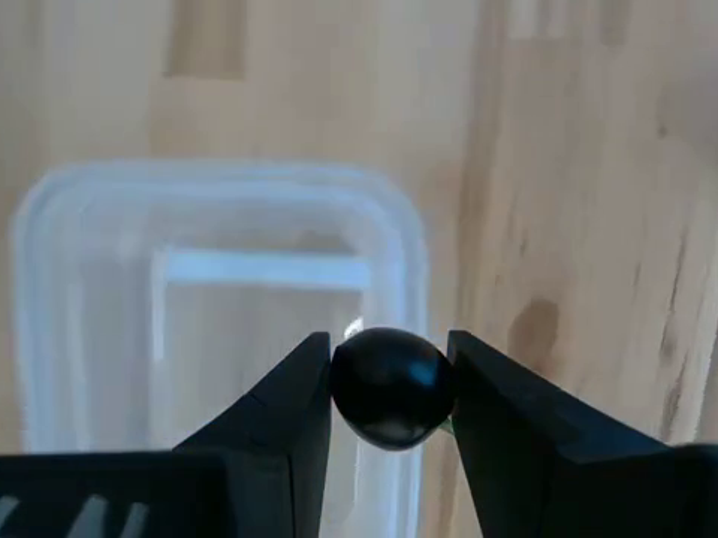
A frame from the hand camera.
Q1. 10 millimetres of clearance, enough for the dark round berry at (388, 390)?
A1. No

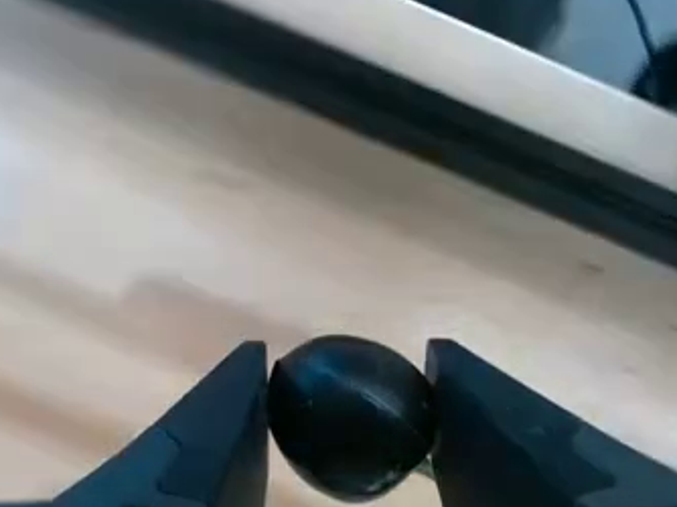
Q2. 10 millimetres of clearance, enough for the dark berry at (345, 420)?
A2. No

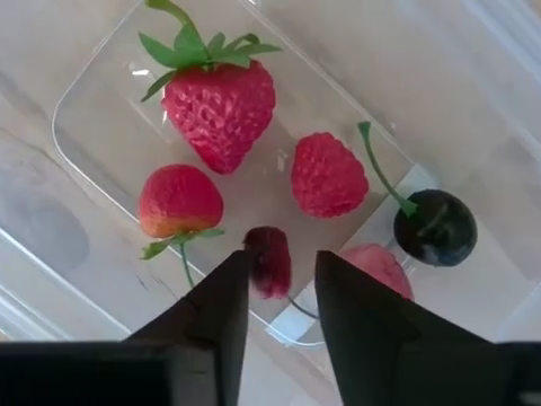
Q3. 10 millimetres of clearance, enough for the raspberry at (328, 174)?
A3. No

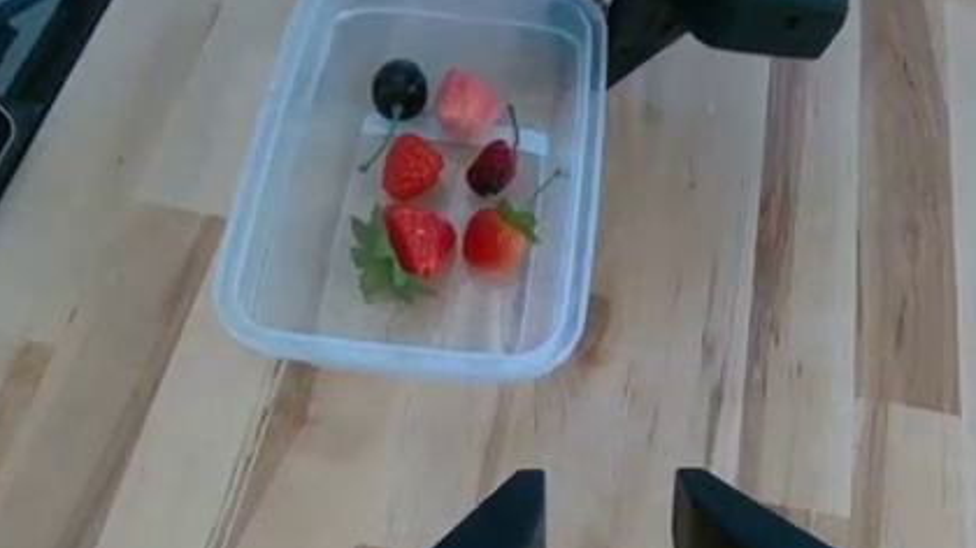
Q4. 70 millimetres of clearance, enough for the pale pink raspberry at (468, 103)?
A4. Yes

